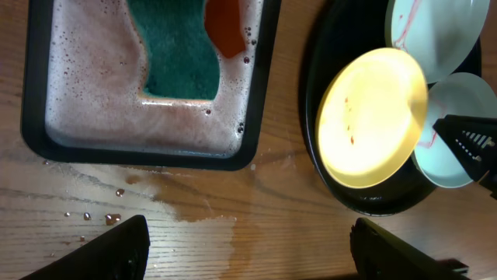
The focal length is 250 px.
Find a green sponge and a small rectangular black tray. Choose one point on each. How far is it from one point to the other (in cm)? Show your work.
Green sponge: pixel (183, 63), depth: about 22.8 cm
Small rectangular black tray: pixel (57, 152), depth: about 20.8 cm
Gap across the image: about 12.8 cm
Depth gap = 22.8 - 20.8 = 2.0 cm
Total distance = sqrt(gap across the image^2 + depth gap^2) = sqrt(12.8^2 + 2.0^2) = 13.0 cm
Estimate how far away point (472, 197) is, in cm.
53.0
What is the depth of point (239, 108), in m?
0.273
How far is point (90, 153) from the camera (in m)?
0.221
